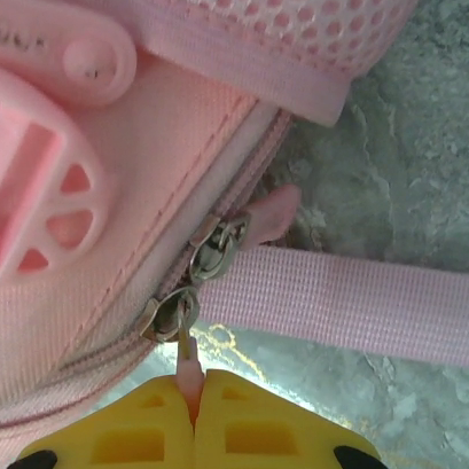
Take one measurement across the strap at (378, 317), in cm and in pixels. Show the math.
Physical size: about 2.6 cm
Endpoints: (374, 352), (385, 264)
Size in pixels = sqrt((385 - 374)^2 + (352 - 264)^2) = 89 px
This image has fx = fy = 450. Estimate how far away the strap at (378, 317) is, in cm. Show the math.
Depth = focal length * physical size / size in pixels = 450 * 2.6 / 89 = 13.1 cm
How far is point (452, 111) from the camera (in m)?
0.120
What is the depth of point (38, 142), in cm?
6.4
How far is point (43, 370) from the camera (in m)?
0.080
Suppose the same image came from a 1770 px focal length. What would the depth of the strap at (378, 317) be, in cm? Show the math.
Depth = focal length * physical size / size in pixels = 1770 * 2.6 / 89 = 51.7 cm
